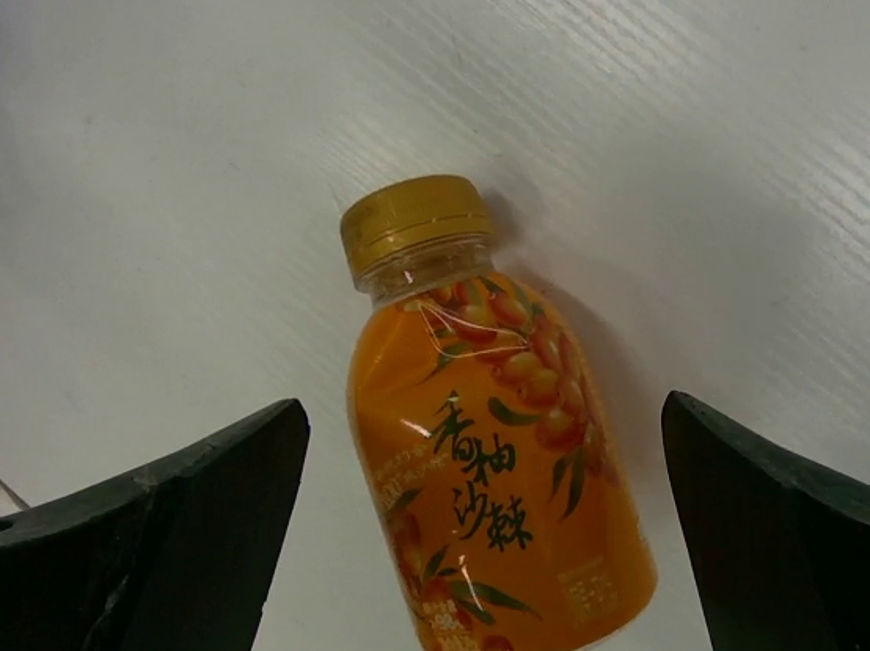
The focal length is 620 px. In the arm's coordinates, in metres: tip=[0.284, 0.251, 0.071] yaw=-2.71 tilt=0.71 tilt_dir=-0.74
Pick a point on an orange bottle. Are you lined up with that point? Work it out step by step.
Orange bottle: pixel (495, 480)
Going straight down, the gripper lands at: (483, 406)
Offset right in the picture ≈ 0.010 m
Offset up in the picture ≈ -0.008 m
Picture right, in the arm's axes = (cos(yaw), sin(yaw)) = (cos(-2.71), sin(-2.71)) = (-0.908, -0.418)
Picture up, in the arm's axes = (-sin(yaw), cos(yaw)) = (0.418, -0.908)
Move = offset right × picture right + offset up × picture up = 0.010 × (-0.908, -0.418) + (-0.008) × (0.418, -0.908) = (-0.012, 0.003) m
Goal = tip + move = (0.284, 0.251) + (-0.012, 0.003) = (0.272, 0.254) m
Distance to move = √((-0.012)² + 0.003²) = 0.012 m
Lined up (within 0.02 m)? 0.012 < 0.02, so yes
